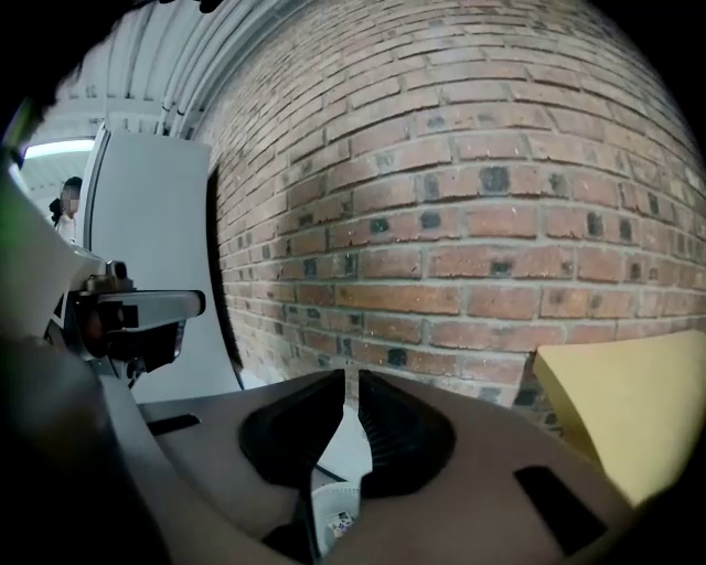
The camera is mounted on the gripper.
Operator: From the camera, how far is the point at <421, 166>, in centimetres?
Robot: 22.0 cm
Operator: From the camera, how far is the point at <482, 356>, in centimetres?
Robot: 22.4 cm
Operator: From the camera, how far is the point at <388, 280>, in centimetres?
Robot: 28.6 cm
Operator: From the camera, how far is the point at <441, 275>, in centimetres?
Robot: 24.0 cm
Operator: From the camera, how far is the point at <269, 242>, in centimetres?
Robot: 43.8 cm
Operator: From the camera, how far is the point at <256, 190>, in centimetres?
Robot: 43.9 cm
